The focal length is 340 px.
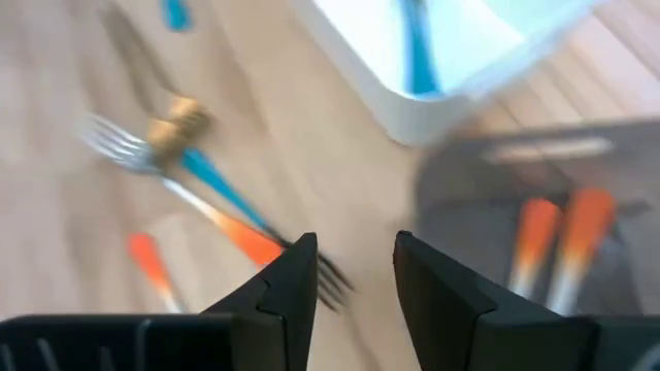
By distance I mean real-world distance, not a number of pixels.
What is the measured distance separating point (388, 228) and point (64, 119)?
0.31 metres

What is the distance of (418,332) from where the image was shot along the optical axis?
86mm

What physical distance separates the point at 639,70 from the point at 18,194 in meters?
0.49

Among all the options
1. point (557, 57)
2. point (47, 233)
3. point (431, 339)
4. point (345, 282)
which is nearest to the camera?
point (431, 339)

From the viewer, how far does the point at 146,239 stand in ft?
0.83

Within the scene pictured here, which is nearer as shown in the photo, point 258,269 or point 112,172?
point 258,269

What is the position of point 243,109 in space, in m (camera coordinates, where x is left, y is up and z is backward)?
(0.069, 0.064, -0.273)

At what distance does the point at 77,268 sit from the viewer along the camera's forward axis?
0.26 meters

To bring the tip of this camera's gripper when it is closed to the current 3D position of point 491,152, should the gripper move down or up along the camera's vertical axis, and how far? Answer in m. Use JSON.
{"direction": "up", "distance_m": 0.043}

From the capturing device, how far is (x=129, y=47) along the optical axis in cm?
31.4

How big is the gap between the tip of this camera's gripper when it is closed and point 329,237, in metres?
0.12

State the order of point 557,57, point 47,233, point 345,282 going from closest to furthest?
point 345,282, point 557,57, point 47,233

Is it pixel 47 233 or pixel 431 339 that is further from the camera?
pixel 47 233

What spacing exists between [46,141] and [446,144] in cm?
34.3

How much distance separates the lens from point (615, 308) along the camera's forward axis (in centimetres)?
19.2

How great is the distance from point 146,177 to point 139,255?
0.06m

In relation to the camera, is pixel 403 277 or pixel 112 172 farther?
pixel 112 172

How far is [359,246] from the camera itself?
226mm

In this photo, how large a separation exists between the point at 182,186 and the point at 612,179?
0.987ft

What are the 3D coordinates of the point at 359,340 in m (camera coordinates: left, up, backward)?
(-0.020, -0.096, -0.209)

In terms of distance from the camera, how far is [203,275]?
9.39 inches

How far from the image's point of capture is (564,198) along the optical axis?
21.3 cm

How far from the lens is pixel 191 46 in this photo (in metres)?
0.30

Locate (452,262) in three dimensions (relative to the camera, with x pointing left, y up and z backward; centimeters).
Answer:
(-3.1, -1.9, -8.3)

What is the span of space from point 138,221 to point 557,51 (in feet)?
1.12

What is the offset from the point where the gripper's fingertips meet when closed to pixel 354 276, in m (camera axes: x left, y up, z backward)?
(-0.007, -0.040, -0.112)

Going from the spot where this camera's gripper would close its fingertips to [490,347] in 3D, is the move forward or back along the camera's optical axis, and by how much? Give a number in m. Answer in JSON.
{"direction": "back", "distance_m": 0.053}
